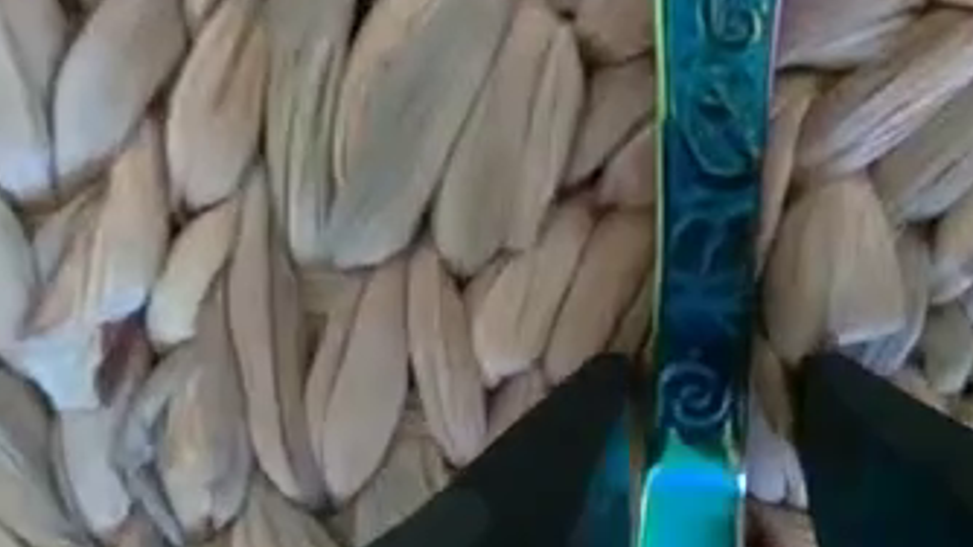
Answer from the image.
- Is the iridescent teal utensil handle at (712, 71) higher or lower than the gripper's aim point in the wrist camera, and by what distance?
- 3.9 centimetres up
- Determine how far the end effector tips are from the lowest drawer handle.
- Lowest drawer handle not found
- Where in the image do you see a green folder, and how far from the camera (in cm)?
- No green folder visible
